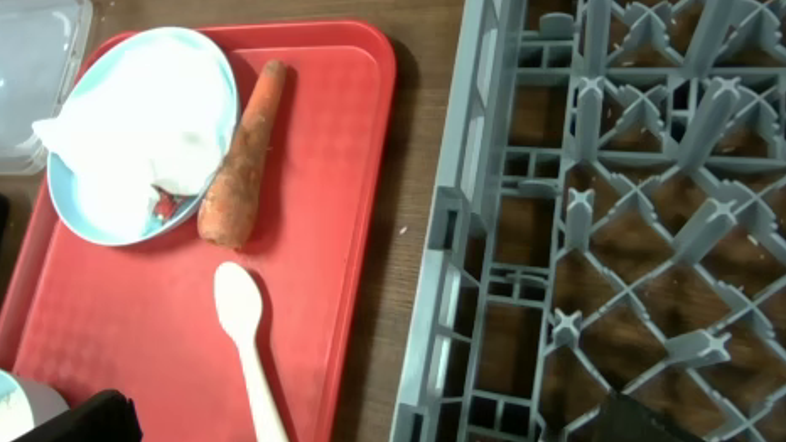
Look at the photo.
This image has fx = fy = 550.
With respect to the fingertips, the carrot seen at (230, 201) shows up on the left side of the frame.
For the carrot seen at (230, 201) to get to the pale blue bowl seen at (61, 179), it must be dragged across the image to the left.
